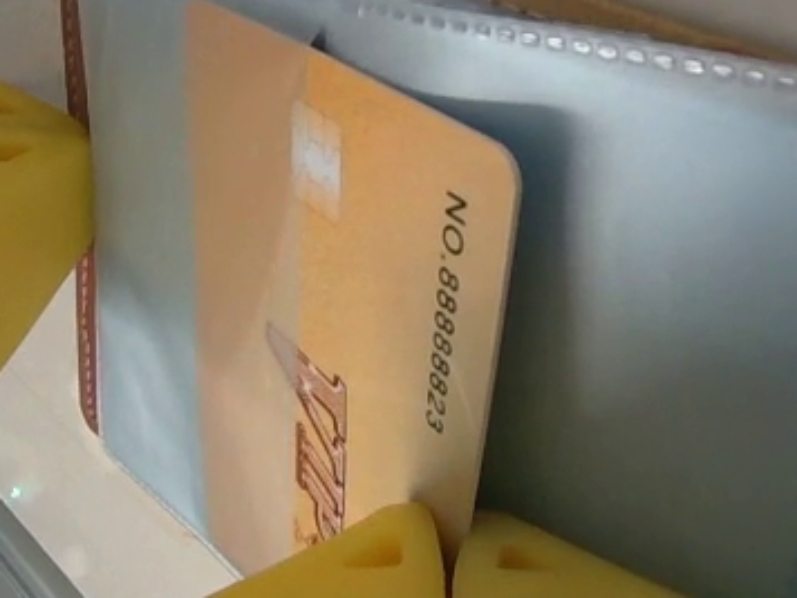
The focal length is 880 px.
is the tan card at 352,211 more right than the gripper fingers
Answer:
Nope
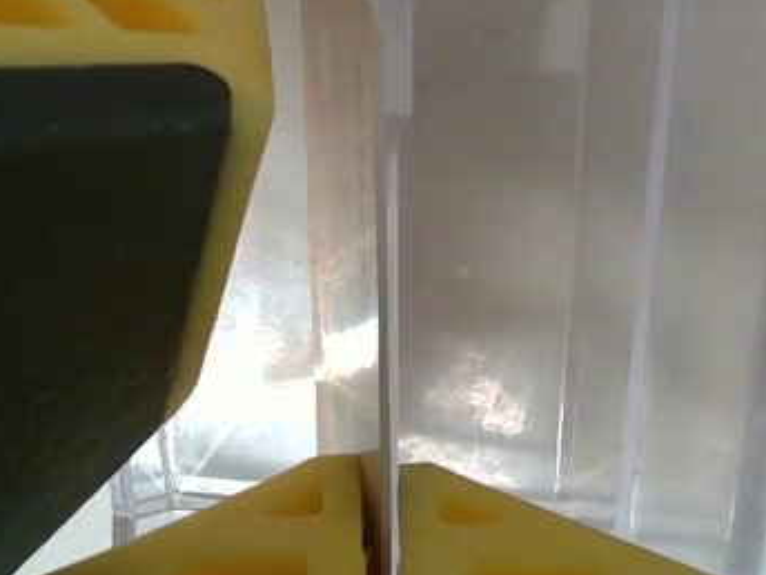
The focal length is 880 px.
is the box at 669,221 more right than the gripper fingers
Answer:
Yep
